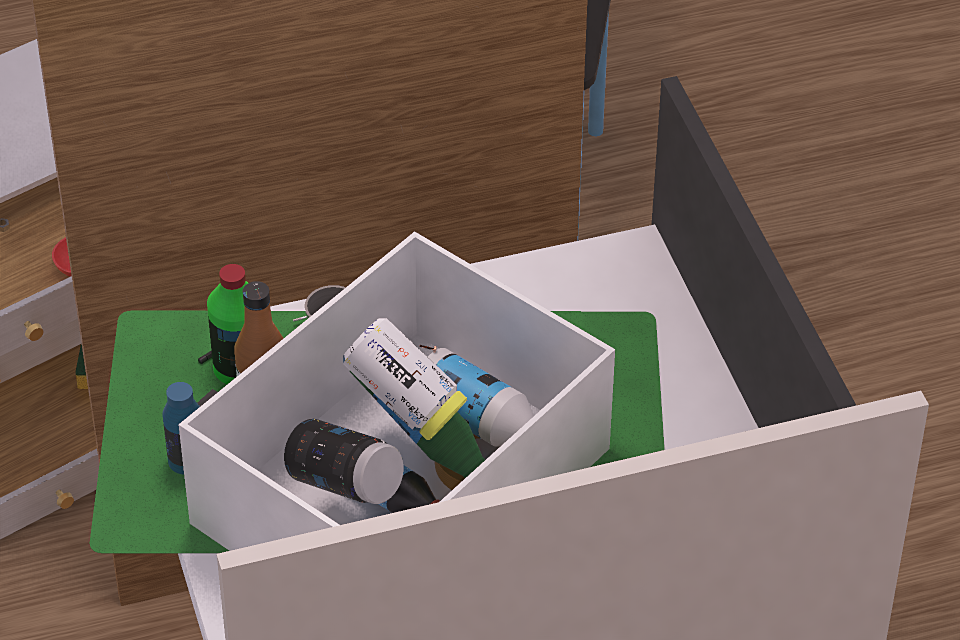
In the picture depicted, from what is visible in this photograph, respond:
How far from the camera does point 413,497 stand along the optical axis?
3.10 m

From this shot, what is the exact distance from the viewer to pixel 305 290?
3856mm

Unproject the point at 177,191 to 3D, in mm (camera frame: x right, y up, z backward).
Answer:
(-406, 172, -3651)

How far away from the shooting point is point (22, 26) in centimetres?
519.3

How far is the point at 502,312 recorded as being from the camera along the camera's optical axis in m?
3.19

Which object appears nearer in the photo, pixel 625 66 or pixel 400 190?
pixel 400 190

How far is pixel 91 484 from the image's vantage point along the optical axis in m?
4.35

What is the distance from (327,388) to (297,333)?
0.447 ft

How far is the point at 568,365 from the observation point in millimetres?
3157

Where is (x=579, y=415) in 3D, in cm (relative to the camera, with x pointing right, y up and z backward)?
(11.3, -10.9, -309.8)

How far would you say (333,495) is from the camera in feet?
10.35

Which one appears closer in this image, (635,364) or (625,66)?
(635,364)

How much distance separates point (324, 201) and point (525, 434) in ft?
2.74

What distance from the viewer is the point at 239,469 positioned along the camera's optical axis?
297.2cm

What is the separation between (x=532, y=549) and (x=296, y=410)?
1.859 ft

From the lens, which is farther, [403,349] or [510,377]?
[510,377]

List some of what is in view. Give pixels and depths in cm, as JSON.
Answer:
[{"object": "jar", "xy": [343, 461], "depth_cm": 300.2}]

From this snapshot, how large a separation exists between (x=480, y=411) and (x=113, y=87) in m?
0.71
